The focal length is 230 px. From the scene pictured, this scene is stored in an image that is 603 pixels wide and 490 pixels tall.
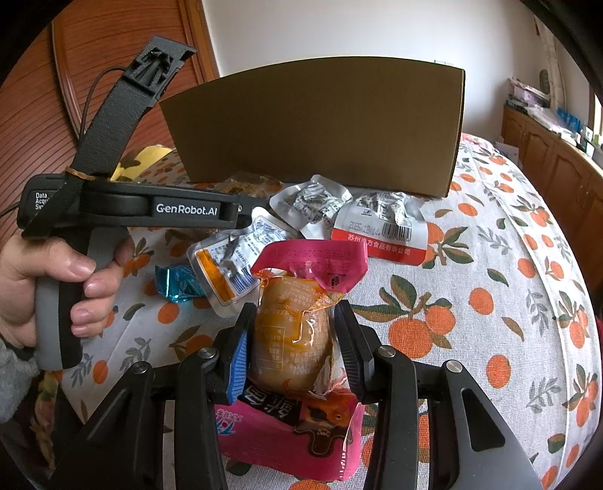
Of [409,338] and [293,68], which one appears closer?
[409,338]

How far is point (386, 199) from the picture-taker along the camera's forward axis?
0.525ft

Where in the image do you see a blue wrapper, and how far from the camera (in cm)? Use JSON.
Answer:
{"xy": [177, 283], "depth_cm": 14.4}

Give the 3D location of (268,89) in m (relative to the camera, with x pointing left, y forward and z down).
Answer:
(0.023, 0.160, -0.135)

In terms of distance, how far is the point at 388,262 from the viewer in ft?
0.479

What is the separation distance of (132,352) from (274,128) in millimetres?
217

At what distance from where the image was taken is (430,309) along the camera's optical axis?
11.7 centimetres

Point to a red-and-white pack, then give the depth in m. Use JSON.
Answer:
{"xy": [381, 230], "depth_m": 0.150}

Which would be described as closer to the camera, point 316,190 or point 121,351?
point 121,351

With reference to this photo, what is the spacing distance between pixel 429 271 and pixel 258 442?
0.140m

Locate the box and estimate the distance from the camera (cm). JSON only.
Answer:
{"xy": [313, 124], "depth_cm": 17.7}

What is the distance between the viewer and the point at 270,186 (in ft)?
0.765

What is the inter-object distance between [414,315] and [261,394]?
9.2 centimetres

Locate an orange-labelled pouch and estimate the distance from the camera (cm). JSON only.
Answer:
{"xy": [222, 264], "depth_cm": 14.3}

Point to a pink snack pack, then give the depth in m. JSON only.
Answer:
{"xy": [298, 339], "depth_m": 0.086}

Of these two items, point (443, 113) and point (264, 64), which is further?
point (264, 64)

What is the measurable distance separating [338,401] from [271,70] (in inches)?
8.78

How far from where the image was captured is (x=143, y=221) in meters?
0.088

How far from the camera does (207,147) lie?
22.8 cm

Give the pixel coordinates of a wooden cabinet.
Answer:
(547, 151)

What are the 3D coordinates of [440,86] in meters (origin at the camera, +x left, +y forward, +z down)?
(-0.106, 0.113, -0.120)

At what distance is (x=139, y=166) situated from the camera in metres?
0.527

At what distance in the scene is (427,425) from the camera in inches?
2.88
